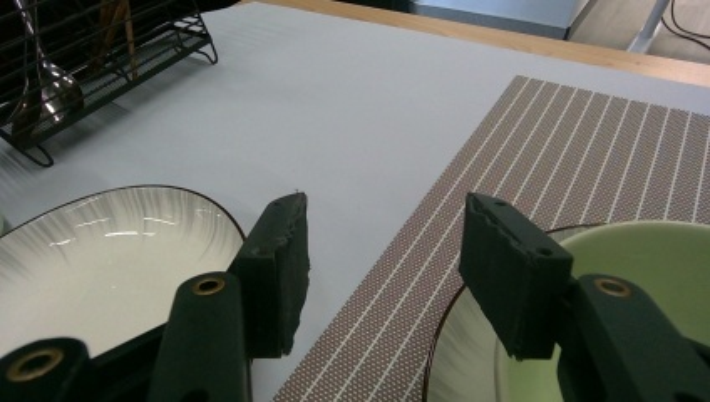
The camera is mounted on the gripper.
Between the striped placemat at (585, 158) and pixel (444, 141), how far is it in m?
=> approximately 0.095 m
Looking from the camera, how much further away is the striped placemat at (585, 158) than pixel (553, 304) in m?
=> approximately 0.175 m
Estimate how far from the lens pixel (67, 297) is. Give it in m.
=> approximately 0.206 m
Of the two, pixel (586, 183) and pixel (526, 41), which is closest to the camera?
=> pixel (586, 183)
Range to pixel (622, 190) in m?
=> approximately 0.226 m
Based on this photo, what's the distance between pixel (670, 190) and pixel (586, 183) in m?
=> approximately 0.046 m
